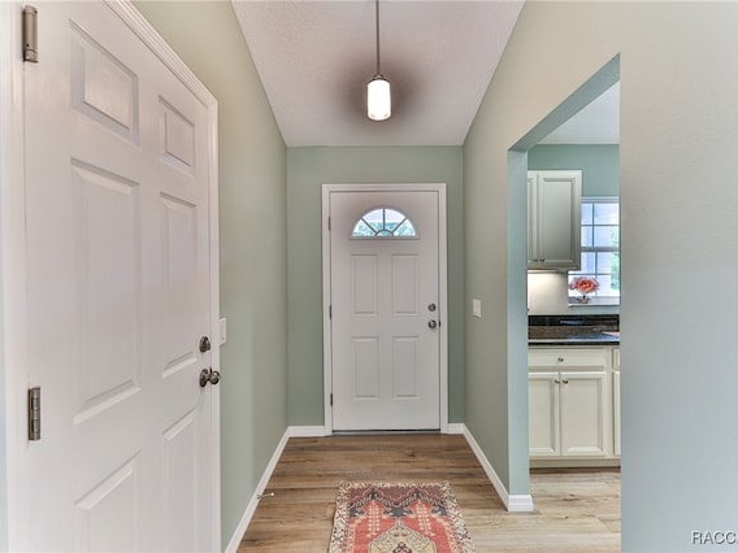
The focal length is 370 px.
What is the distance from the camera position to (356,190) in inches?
118

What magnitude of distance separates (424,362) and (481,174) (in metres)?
1.52

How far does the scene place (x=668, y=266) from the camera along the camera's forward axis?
977 millimetres

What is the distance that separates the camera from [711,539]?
0.87 meters

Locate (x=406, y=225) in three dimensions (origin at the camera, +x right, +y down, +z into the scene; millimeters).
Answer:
(304, -420, 3029)

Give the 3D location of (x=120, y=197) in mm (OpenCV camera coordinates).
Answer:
(-645, -204, 967)

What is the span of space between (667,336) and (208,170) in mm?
1632

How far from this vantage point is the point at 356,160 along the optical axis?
3.01 m

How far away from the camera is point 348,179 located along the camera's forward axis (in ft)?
9.87

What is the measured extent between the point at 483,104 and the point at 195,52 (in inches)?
69.9

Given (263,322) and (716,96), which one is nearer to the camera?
(716,96)

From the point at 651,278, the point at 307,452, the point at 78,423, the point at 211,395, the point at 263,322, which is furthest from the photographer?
the point at 307,452

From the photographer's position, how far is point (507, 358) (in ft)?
6.79

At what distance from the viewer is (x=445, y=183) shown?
9.86ft

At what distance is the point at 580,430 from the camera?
7.66 feet

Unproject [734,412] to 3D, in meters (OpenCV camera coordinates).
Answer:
(0.81, 0.30, 0.81)

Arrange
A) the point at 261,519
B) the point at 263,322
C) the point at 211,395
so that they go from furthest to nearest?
the point at 263,322 > the point at 261,519 > the point at 211,395

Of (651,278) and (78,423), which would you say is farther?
(651,278)

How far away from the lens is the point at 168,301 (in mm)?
1191

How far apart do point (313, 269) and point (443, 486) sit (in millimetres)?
1794

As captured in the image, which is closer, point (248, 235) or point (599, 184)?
point (248, 235)

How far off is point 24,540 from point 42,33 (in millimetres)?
976

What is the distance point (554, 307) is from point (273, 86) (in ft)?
8.72
